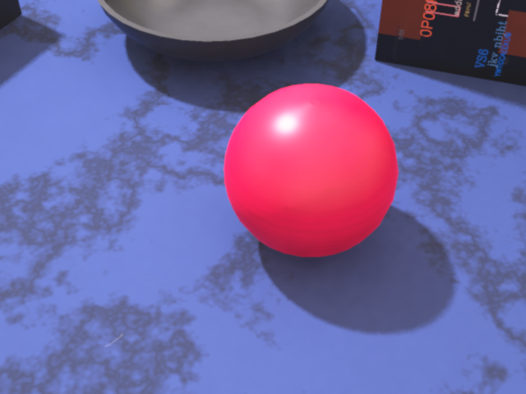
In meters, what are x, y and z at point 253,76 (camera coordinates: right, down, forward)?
(-0.005, -0.062, 0.392)

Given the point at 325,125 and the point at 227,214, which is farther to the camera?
the point at 227,214

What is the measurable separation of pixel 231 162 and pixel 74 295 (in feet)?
0.264

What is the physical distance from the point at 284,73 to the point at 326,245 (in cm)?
14.4

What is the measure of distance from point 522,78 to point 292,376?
0.207m

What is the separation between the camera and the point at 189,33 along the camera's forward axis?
41.4cm

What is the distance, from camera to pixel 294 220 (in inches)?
10.51

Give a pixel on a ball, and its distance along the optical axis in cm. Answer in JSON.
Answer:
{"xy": [311, 170], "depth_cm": 26.1}

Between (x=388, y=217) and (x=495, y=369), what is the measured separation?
0.080 metres

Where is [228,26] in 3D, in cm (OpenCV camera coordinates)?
(-1.9, -9.4, 41.8)

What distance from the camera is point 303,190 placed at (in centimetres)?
26.2

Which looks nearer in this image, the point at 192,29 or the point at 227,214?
the point at 227,214

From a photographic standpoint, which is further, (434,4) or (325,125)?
(434,4)

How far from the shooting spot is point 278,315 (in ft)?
0.940

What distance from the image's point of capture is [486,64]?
1.260ft

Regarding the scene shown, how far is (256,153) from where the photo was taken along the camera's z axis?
10.57 inches

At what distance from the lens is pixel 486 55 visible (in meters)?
0.380

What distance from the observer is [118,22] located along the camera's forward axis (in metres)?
0.373
